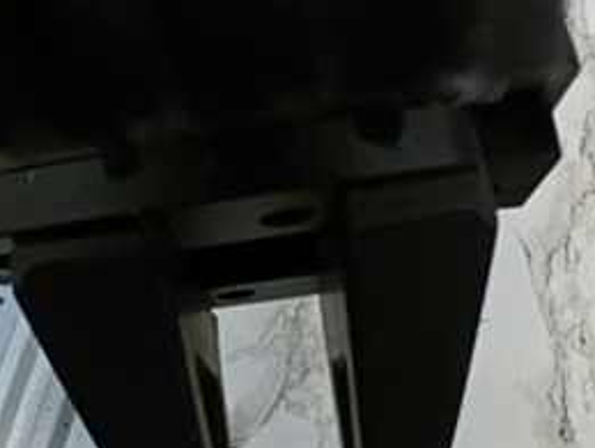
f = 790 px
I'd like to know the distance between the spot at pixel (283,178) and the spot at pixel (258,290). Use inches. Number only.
1.9

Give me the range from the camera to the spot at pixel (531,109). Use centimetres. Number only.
12.1

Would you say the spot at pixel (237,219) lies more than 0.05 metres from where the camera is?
Yes

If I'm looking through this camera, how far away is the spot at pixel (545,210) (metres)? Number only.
0.379

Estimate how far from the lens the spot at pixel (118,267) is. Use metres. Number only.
0.099

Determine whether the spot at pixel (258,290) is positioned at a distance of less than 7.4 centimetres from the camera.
No

